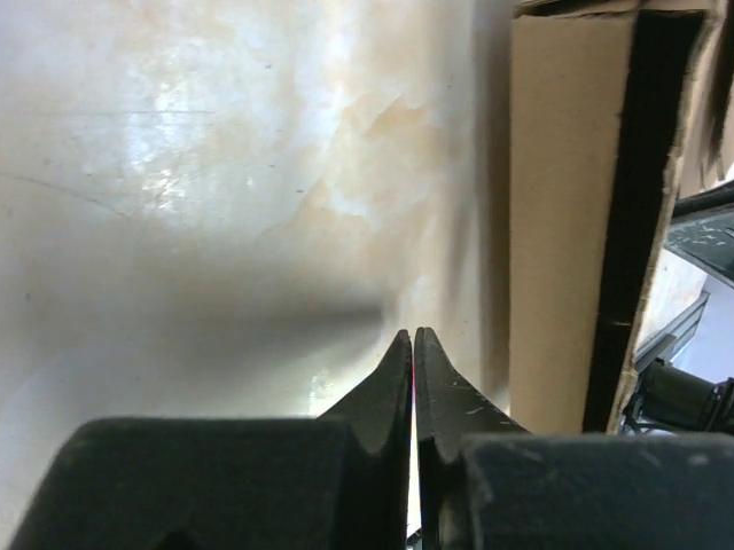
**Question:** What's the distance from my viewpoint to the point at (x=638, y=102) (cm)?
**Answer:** From the viewpoint of this photo, the point at (x=638, y=102) is 10.5 cm away.

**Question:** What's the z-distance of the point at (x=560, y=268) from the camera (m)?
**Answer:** From the viewpoint of this photo, the point at (x=560, y=268) is 0.145 m away.

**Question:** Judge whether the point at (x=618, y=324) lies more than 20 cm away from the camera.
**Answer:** No.

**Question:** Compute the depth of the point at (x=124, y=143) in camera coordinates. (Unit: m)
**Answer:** The estimated depth of the point at (x=124, y=143) from the camera is 0.087 m.

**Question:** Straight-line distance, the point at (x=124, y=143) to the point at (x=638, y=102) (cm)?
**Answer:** A string stretched from the point at (x=124, y=143) to the point at (x=638, y=102) would measure 10.4 cm.

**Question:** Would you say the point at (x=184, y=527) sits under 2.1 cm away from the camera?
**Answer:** No.

